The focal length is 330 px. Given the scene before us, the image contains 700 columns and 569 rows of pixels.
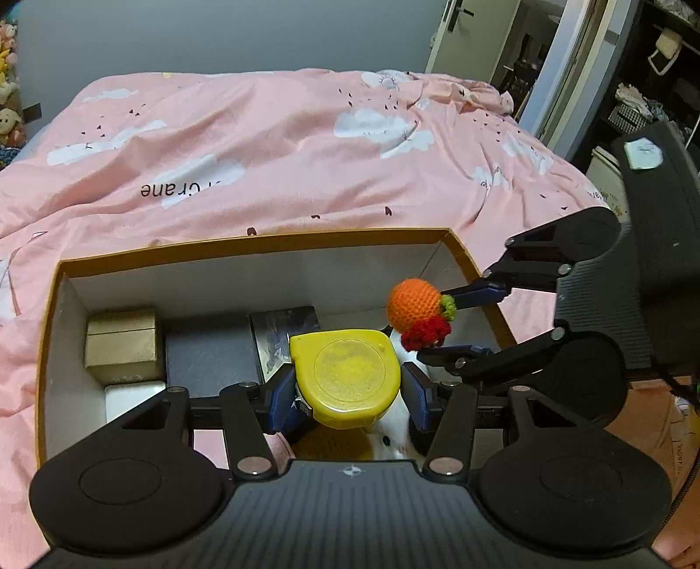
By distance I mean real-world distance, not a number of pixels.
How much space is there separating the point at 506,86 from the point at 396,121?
424.5cm

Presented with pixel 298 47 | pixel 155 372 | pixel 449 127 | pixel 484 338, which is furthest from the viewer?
pixel 298 47

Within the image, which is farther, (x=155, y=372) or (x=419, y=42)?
(x=419, y=42)

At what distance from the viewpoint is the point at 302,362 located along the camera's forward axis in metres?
0.149

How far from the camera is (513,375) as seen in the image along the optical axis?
0.487 feet

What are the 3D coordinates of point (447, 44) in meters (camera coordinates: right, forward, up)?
(0.566, 1.455, 1.465)

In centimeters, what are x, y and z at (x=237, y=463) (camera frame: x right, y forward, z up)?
(-2.5, 6.2, -3.7)

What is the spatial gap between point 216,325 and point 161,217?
0.180 m

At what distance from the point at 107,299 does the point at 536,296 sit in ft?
1.250

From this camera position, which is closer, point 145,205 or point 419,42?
point 145,205

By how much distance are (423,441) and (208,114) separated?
490mm

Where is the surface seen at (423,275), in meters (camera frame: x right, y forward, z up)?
(0.066, 0.295, 0.016)

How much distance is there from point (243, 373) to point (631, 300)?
0.243 meters

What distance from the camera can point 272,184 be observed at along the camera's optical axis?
0.377 meters

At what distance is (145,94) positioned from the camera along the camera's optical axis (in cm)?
56.6

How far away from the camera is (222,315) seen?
0.250 meters

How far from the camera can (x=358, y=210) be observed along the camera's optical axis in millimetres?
395

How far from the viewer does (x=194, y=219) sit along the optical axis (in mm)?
323

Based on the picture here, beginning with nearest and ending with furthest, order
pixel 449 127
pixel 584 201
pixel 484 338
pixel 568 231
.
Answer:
pixel 568 231 → pixel 484 338 → pixel 584 201 → pixel 449 127

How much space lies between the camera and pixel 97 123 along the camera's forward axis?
456 mm

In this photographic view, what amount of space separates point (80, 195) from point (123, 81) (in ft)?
2.171

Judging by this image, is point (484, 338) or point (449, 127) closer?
point (484, 338)

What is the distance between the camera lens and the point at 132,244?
0.879 feet
